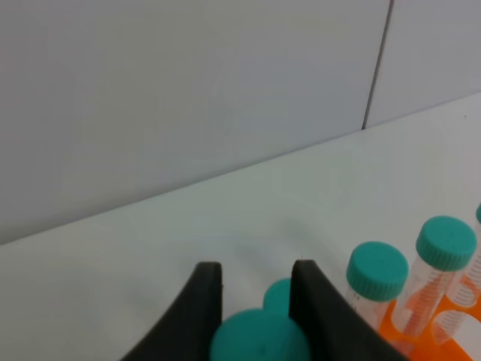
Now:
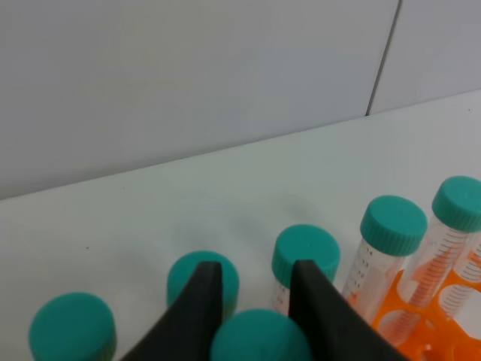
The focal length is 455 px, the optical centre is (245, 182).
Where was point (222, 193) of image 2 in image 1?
[223, 220]
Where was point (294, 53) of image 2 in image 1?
[286, 79]
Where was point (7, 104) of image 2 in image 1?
[13, 154]
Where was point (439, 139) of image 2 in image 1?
[436, 149]
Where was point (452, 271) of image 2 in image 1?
[444, 296]
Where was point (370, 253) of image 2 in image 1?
[357, 297]
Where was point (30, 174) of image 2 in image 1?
[39, 214]
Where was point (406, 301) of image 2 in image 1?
[401, 331]
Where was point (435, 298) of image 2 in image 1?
[429, 325]
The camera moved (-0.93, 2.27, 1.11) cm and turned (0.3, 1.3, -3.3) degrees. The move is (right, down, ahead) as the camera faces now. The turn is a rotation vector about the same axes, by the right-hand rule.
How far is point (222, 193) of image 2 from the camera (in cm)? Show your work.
Same point in image 1: (223, 220)
Lens distortion: small
Without the rotation = (223, 220) rotated by (-0.3, -1.3, 3.3) degrees = (210, 221)
Disparity in y = 221 - 193 = 28 px
Pixels from centre = 221 - 182 = 39 px
Depth = (focal length × move down - pixels from centre × move ahead) / disparity = (455 × 2.27 - 39 × 1.11) / 28 = (1032.85 - 43.29) / 28 = 989.56 / 28 = 35.3 cm
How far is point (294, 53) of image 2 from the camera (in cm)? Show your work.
Same point in image 1: (286, 79)
Lens distortion: small
Without the rotation = (286, 79) rotated by (-0.3, -1.3, 3.3) degrees = (281, 84)
Disparity in y = 84 - 53 = 31 px
Pixels from centre = 84 - 182 = -98 px
Depth = (focal length × move down - pixels from centre × move ahead) / disparity = (455 × 2.27 - (-98) × 1.11) / 31 = (1032.85 - (-108.78)) / 31 = 1141.63 / 31 = 36.8 cm
